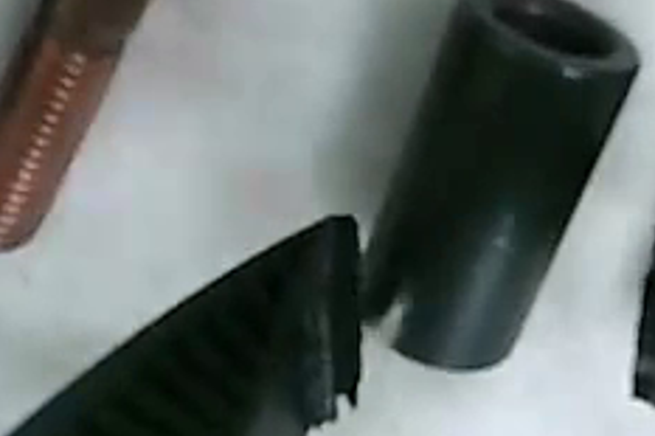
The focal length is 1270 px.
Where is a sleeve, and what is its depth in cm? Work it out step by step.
Pixel: (507, 142)
Opposite edges: (403, 143), (571, 215)
Apparent size = √((571 − 403)² + (215 − 143)²) = 183 px
Real size ≈ 1.8 cm
Depth = focal length × real size ÷ apparent size = 1270 × 1.8 ÷ 183 = 12.5 cm
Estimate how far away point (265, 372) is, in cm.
10.8
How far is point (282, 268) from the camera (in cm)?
12.0
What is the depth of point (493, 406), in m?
0.14
